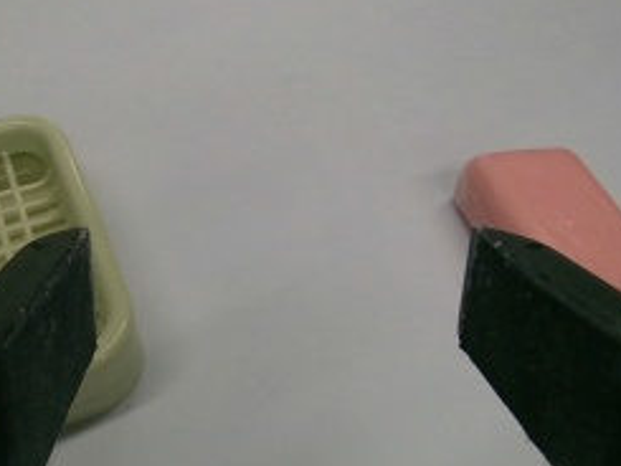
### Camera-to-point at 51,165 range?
approximately 207 mm

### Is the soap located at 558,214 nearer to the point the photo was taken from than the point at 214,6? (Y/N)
Y

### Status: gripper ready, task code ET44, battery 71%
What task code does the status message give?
ET44

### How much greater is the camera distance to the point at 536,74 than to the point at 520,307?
approximately 262 mm

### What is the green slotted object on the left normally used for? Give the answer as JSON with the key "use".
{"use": "holding a bar of soap and letting water drain off it"}

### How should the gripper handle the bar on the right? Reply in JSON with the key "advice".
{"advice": "Grip it gently but securely by its sides, as it may be slippery if wet and could dent if squeezed hard."}

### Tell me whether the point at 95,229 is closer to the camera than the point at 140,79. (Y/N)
Y

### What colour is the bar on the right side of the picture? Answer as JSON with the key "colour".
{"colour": "pink"}

